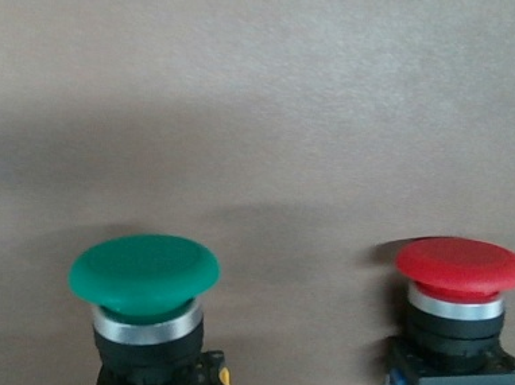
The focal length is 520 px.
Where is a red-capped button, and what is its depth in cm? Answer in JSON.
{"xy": [453, 269], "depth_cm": 16.0}
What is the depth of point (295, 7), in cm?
16.8
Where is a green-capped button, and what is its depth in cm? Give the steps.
Position in the image: (139, 276)
Edges: (69, 277), (217, 277)
Apparent size = 217 − 69 = 148 px
True size ≈ 3.8 cm
Depth = focal length × true size / apparent size = 520 × 3.8 / 148 = 13.4 cm
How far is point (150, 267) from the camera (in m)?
0.135
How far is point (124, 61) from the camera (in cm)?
17.4
